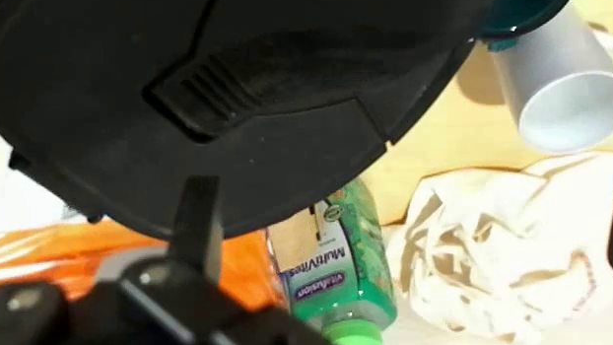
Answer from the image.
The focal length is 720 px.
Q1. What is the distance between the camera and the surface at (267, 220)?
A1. 33.0cm or so.

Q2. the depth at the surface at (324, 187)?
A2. About 32.0cm from the camera.

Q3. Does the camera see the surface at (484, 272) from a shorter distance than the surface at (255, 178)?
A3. No.

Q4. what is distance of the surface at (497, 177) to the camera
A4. It's roughly 78.3cm from the lens.

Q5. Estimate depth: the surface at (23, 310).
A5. It's about 10.4cm away.

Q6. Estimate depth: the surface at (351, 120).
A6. The surface at (351, 120) sits about 29.3cm away.

